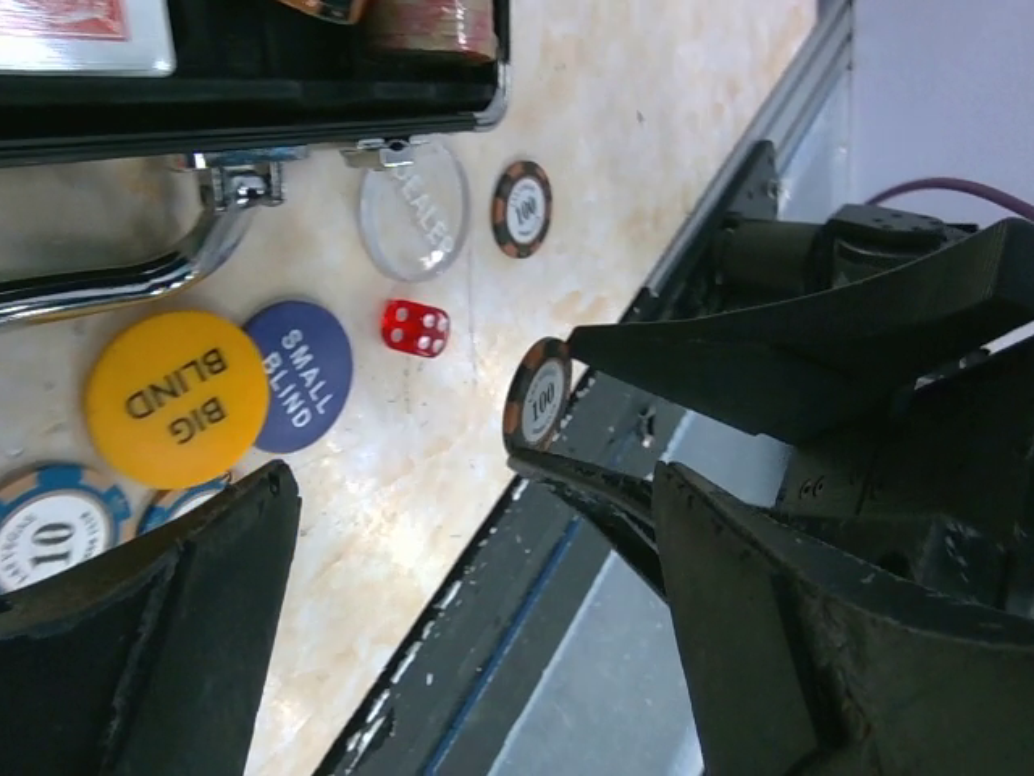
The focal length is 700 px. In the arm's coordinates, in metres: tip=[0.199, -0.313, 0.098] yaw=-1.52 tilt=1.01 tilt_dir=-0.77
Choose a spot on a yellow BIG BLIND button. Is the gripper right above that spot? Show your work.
Yellow BIG BLIND button: at (173, 403)
Where the gripper would land: (256, 407)
Error right in the image ~ -0.024 m
Error up in the image ~ 0.006 m
Image right, in the arm's axes = (cos(yaw), sin(yaw)) = (cos(-1.52), sin(-1.52)) = (0.051, -0.999)
Image up, in the arm's axes = (-sin(yaw), cos(yaw)) = (0.999, 0.051)
Move = error right * image right + error up * image up = -0.024 * (0.051, -0.999) + 0.006 * (0.999, 0.051) = (0.005, 0.024) m
Goal = tip + move = (0.199, -0.313) + (0.005, 0.024) = (0.204, -0.289) m
Distance to move = sqrt(0.005**2 + 0.024**2) = 0.025 m
Lined up (within 0.02 m)? 0.025 >= 0.02, so no
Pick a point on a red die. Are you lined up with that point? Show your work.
Red die: at (417, 324)
Where the gripper would land: (256, 407)
Error right in the image ~ 0.063 m
Error up in the image ~ 0.017 m
Image right, in the arm's axes = (cos(yaw), sin(yaw)) = (cos(-1.52), sin(-1.52)) = (0.051, -0.999)
Image up, in the arm's axes = (-sin(yaw), cos(yaw)) = (0.999, 0.051)
Move = error right * image right + error up * image up = 0.063 * (0.051, -0.999) + 0.017 * (0.999, 0.051) = (0.020, -0.062) m
Goal = tip + move = (0.199, -0.313) + (0.020, -0.062) = (0.219, -0.375) m
Distance to move = sqrt(0.020**2 + (-0.062)**2) = 0.065 m
Lined up (within 0.02 m)? 0.065 >= 0.02, so no
